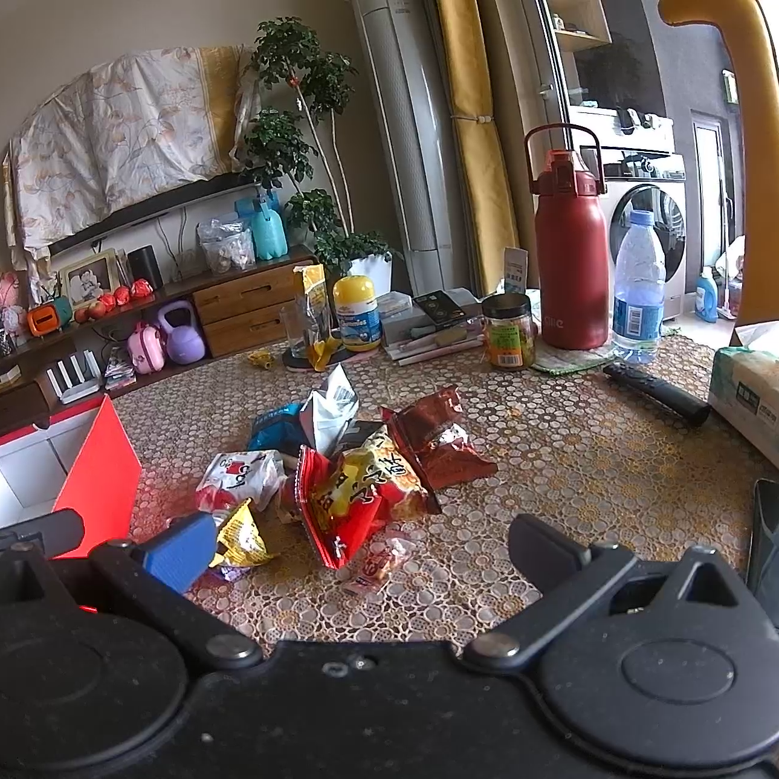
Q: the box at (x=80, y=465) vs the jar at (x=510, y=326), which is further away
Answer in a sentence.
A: Comparing how far the box at (x=80, y=465) and the jar at (x=510, y=326) are from the camera, the farther is the jar.
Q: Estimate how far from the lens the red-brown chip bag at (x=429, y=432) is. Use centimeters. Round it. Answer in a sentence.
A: The distance from the camera to the red-brown chip bag at (x=429, y=432) is 36 cm.
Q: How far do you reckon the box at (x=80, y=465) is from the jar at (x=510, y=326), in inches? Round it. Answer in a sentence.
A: The segment joining the box at (x=80, y=465) and the jar at (x=510, y=326) has a length of 18 in.
